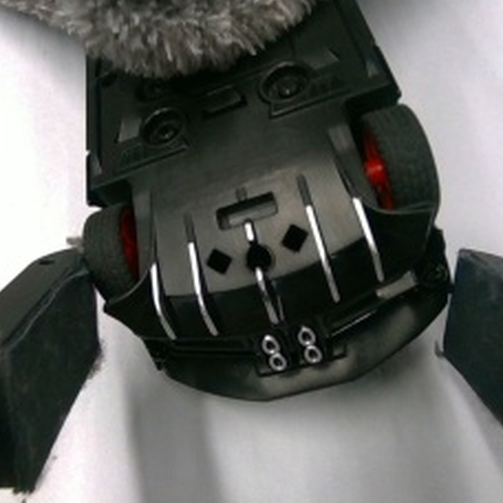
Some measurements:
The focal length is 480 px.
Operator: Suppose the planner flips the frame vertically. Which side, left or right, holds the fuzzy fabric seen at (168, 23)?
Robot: Left
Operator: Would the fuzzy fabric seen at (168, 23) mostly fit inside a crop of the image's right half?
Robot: No
